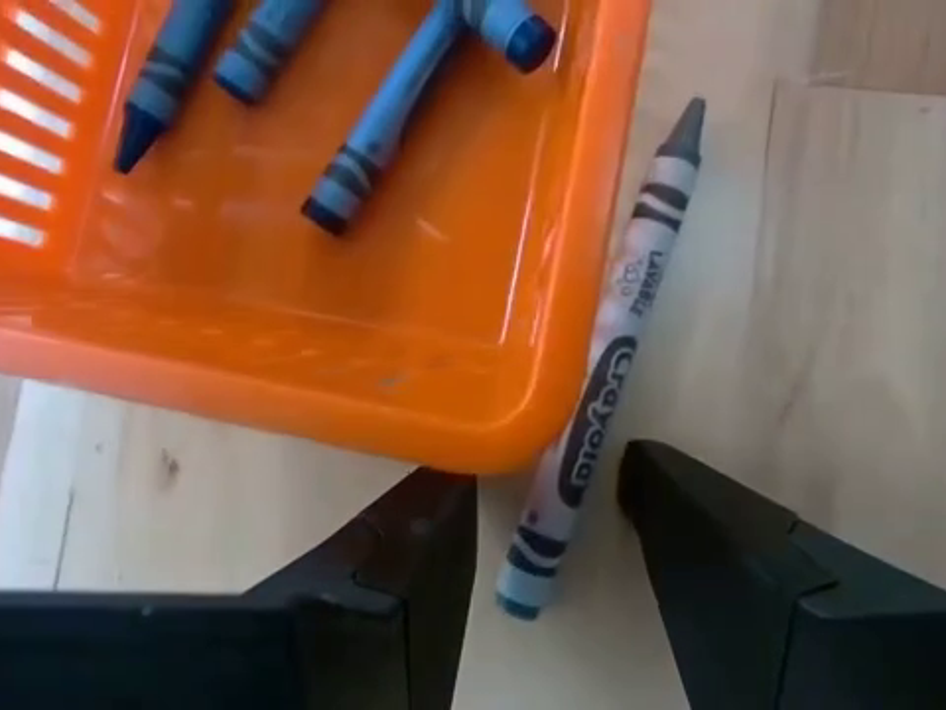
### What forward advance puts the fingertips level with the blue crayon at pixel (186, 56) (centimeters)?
~2.8 cm.

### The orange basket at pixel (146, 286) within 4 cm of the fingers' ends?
No.

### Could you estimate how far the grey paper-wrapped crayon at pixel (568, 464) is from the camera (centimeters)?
~10.1 cm.

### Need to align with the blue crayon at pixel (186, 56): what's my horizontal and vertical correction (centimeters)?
6.8 cm left, 6.8 cm up.

